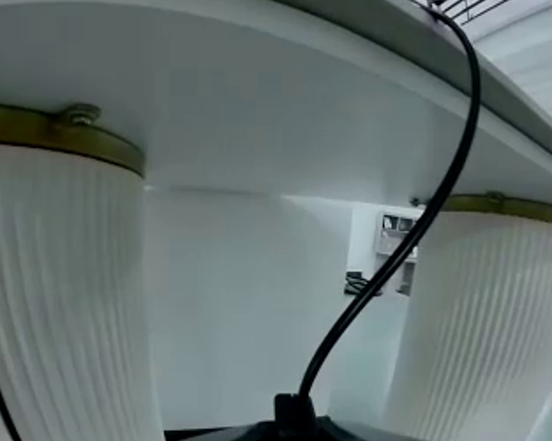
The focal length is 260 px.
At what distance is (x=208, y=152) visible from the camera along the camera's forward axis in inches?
10.69

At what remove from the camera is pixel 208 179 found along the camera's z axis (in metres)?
0.452

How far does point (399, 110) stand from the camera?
136mm

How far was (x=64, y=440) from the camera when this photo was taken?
120 mm

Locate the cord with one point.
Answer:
[469, 122]

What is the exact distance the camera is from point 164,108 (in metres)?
0.159

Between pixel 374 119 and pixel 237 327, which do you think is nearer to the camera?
pixel 374 119

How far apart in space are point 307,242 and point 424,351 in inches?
14.61

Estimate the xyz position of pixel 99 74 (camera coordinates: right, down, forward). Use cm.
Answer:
(-7.9, -7.1, 11.0)

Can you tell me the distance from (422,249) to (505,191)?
169mm

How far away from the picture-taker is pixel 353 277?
3715 mm

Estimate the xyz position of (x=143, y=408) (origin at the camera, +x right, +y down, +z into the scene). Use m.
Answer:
(-0.151, 0.198, 0.229)

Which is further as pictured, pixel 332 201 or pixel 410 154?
pixel 332 201

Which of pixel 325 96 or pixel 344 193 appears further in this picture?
pixel 344 193

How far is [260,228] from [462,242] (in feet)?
1.358

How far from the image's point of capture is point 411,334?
373 mm

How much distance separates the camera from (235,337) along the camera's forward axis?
59.6 cm

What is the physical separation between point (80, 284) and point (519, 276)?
44.5cm
